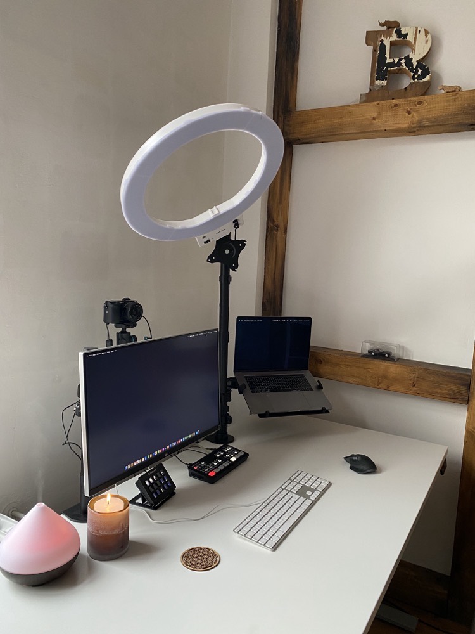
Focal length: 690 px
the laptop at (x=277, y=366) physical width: 1.2 ft.
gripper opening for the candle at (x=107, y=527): 0.3 ft.
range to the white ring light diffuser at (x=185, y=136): 5.2 ft.
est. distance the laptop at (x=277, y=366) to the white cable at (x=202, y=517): 2.6 ft.
